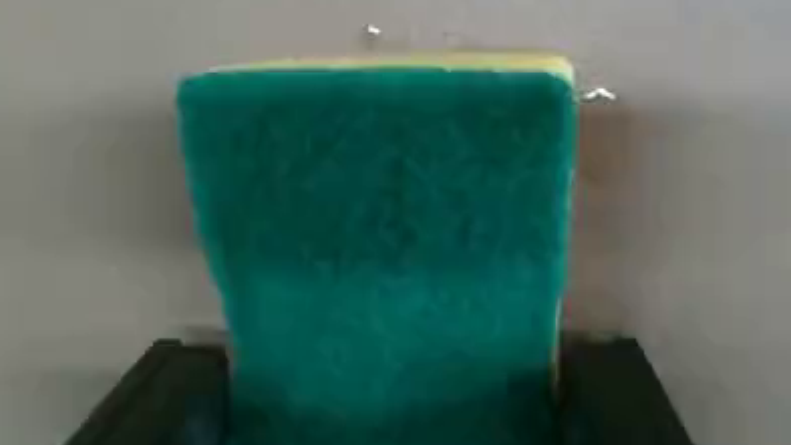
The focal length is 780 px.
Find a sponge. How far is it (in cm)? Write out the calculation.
Pixel: (383, 196)
Edge pixels: (229, 322), (557, 320)
Size in the image = sqrt((557 - 229)**2 + (322 - 320)**2) = 328 px
Real size ~ 5.8 cm
Depth = focal length * real size / size in the image = 780 * 5.8 / 328 = 13.8 cm
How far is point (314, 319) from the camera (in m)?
0.14
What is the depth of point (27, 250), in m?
0.17
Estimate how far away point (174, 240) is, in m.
0.17
